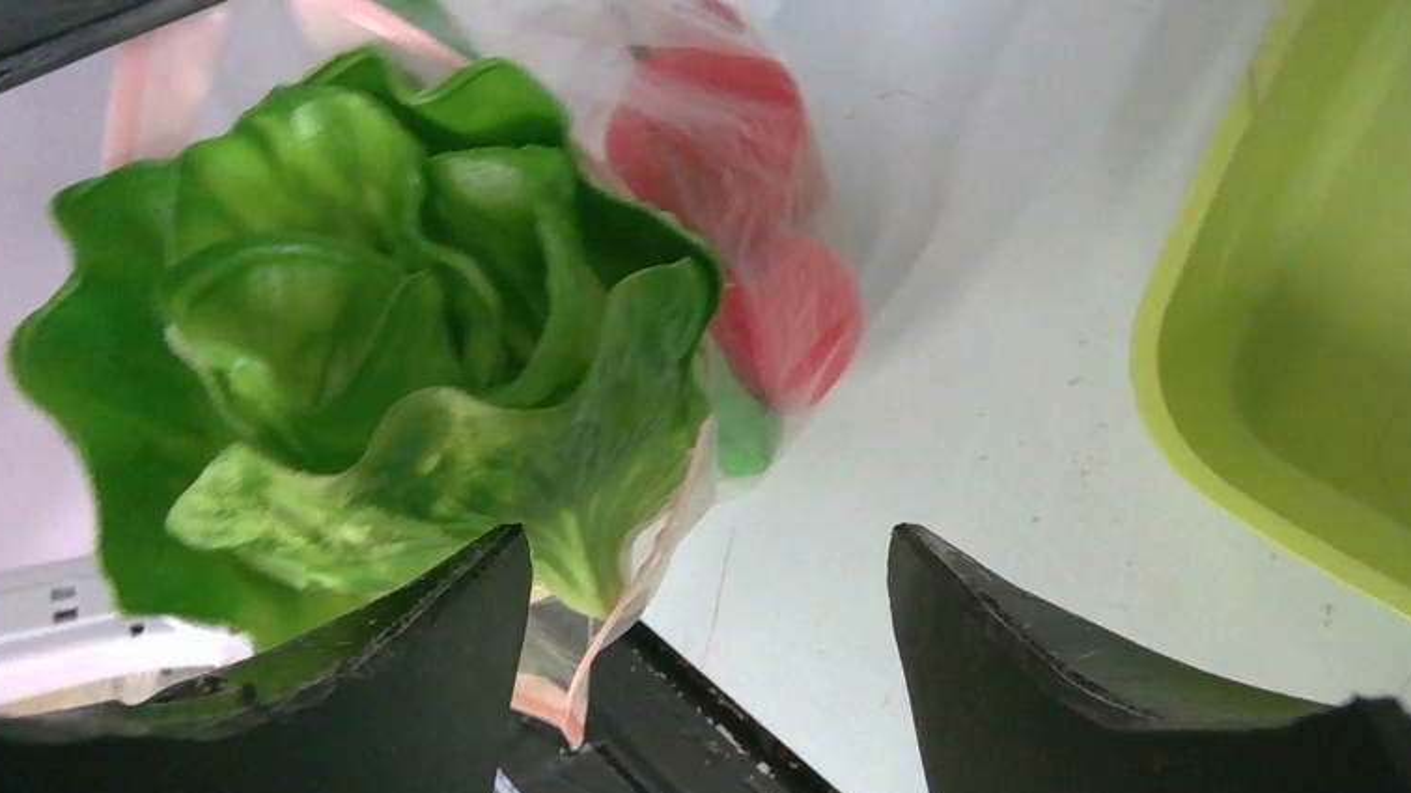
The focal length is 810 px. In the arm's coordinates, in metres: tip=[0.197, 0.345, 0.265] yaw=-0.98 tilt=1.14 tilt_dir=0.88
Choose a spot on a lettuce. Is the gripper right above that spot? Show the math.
Lettuce: at (351, 359)
Where the gripper would land: (1006, 572)
Error right in the image ≈ -0.048 m
Error up in the image ≈ 0.032 m
Image right, in the arm's axes = (cos(yaw), sin(yaw)) = (cos(-0.98), sin(-0.98)) = (0.557, -0.830)
Image up, in the arm's axes = (-sin(yaw), cos(yaw)) = (0.830, 0.557)
Move = error right × image right + error up × image up = -0.048 × (0.557, -0.830) + 0.032 × (0.830, 0.557) = (0.000, 0.058) m
Goal = tip + move = (0.197, 0.345) + (0.000, 0.058) = (0.197, 0.403) m
Distance to move = √(0.000² + 0.058²) = 0.058 m
Lined up (within 0.02 m)? 0.058 ≥ 0.02, so no
